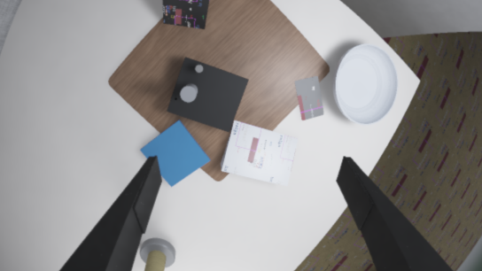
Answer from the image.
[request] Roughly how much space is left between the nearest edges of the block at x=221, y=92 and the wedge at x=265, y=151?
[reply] 0.4 in
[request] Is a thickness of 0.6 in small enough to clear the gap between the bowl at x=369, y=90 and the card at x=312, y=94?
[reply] yes
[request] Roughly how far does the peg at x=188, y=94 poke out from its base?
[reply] 2.5 in
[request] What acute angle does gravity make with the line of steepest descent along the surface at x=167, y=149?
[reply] 90°
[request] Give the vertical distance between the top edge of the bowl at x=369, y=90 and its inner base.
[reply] 1.7 in
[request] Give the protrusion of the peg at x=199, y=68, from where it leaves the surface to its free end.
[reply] 0.9 in
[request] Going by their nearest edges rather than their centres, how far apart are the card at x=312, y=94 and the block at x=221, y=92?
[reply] 4.0 in
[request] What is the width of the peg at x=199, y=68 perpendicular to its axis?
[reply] 0.5 in
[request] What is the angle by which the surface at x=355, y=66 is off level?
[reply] 0°
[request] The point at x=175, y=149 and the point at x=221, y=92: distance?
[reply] 5.9 in
